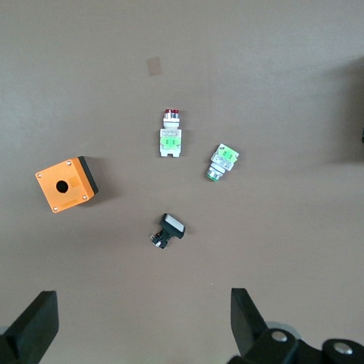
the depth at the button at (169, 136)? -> 51.6 centimetres
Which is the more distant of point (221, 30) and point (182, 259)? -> Point (182, 259)
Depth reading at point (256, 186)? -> 55.8 centimetres
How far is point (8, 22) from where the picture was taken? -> 49.4 centimetres
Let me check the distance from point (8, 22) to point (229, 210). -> 52.0 centimetres
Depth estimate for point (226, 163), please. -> 52.2 centimetres
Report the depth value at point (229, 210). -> 56.6 centimetres
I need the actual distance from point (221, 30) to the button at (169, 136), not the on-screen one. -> 20.0 centimetres
